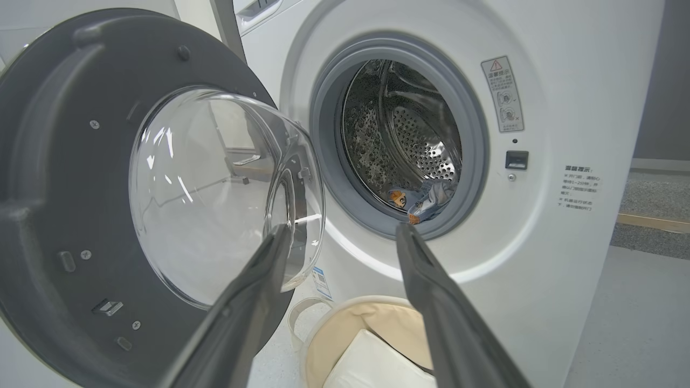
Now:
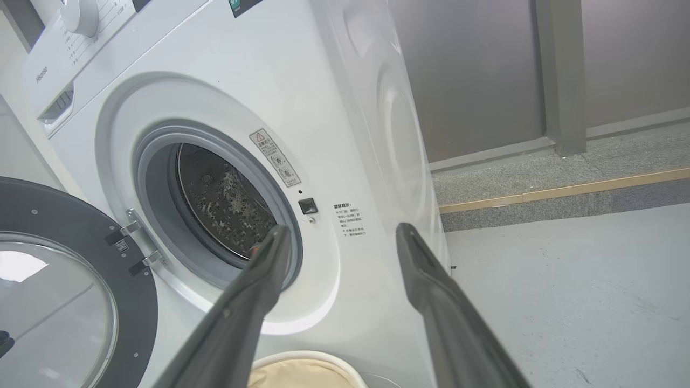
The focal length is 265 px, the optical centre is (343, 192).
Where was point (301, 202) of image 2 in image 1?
[508, 153]
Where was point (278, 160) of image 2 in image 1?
[506, 98]
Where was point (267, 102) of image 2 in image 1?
[540, 22]
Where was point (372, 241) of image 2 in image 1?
[595, 221]
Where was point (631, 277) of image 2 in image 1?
out of view
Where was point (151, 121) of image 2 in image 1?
[364, 30]
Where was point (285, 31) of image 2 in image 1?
out of view
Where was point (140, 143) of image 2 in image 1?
[339, 52]
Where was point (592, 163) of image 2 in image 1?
out of view
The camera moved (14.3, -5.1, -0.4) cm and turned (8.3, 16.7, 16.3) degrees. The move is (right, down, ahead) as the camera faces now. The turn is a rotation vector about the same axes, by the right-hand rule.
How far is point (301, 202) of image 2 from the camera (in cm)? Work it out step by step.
Match in image 1: (508, 153)
Lens distortion: small
Corrected for the turn = (508, 153) rotated by (-8.3, -16.7, -16.3) degrees = (404, 165)
Parallax in x = 404 − 301 = 103 px
Pixels from centre = 404 − 343 = 61 px
Depth = (focal length × move right − pixels from centre × move ahead) ÷ parallax = (265 × 14.3 − 61 × (-0.4)) ÷ 103 = (3789.5 − (-24.4)) ÷ 103 = 3813.9 ÷ 103 = 37.0 cm
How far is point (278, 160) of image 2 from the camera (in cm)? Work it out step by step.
Match in image 1: (506, 98)
Lens distortion: small
Corrected for the turn = (506, 98) rotated by (-8.3, -16.7, -16.3) degrees = (388, 121)
Parallax in x = 388 − 278 = 110 px
Pixels from centre = 388 − 343 = 45 px
Depth = (focal length × move right − pixels from centre × move ahead) ÷ parallax = (265 × 14.3 − 45 × (-0.4)) ÷ 110 = (3789.5 − (-18)) ÷ 110 = 3807.5 ÷ 110 = 34.6 cm
